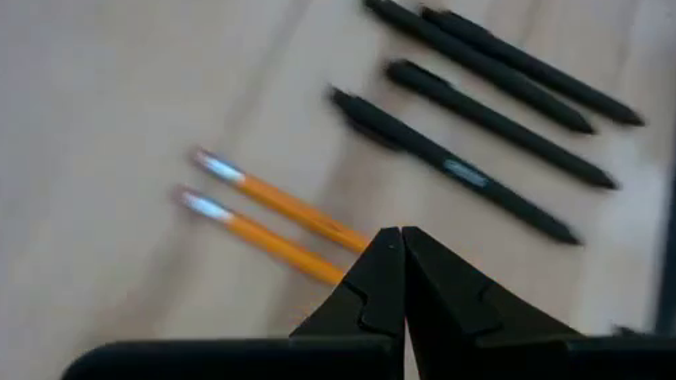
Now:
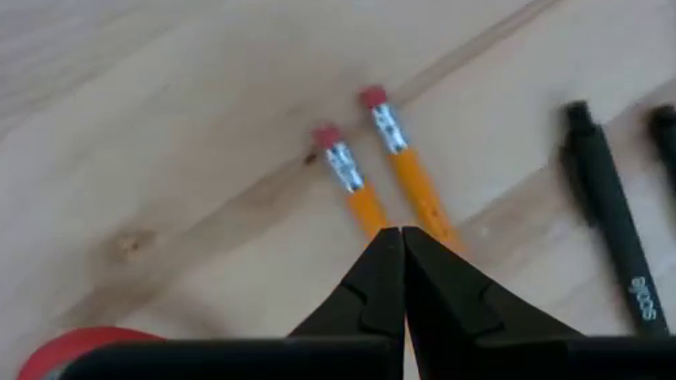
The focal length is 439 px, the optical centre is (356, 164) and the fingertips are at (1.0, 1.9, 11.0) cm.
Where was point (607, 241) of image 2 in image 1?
[415, 154]
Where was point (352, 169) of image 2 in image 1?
[215, 207]
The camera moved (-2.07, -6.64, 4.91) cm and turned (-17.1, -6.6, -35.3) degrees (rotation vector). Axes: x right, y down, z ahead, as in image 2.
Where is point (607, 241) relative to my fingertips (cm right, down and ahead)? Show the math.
In image 1: (415, 154)
Lens distortion: small
With the camera's turn undone = (415, 154) rotated by (17.1, 6.6, 35.3) degrees = (503, 80)
Shift in y = 80 - 241 = -161 px
Pixels from centre = 80 - 164 = -84 px
Depth = (focal length * move down - pixels from centre * move ahead) / shift = (439 * (-6.64) - (-84) * 4.91) / (-161) = (-2914.96 - (-412.44)) / (-161) = -2502.52 / (-161) = 15.5 cm
Right of the camera: about 9.0 cm
Down from the camera: about 2.8 cm
From the fingertips = (right, down, depth) - fingertips = (9.0, 2.8, 15.5) - (1.0, 1.9, 11.0) = (8.0, 0.9, 4.5) cm
Would closing now pinch that exact spot? no
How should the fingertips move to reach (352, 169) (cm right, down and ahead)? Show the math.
In image 1: (215, 207)
Lens distortion: small
With the camera's turn undone = (215, 207) rotated by (17.1, 6.6, 35.3) degrees = (303, 7)
Shift in y = 7 - 169 = -162 px
Pixels from centre = 7 - 164 = -157 px
Depth = (focal length * move down - pixels from centre * move ahead) / shift = (439 * (-6.64) - (-157) * 4.91) / (-162) = (-2914.96 - (-770.87)) / (-162) = -2144.09 / (-162) = 13.2 cm
Right of the camera = (x - centre x) * depth / focal length = (352 - 356) * 13.2 / 439 = -0.1 cm
Down from the camera = (y - centre y) * depth / focal length = (169 - 164) * 13.2 / 439 = 0.2 cm
From the fingertips = (right, down, depth) - fingertips = (-0.1, 0.2, 13.2) - (1.0, 1.9, 11.0) = (-1.1, -1.7, 2.2) cm
Would closing now pinch that exact spot? no
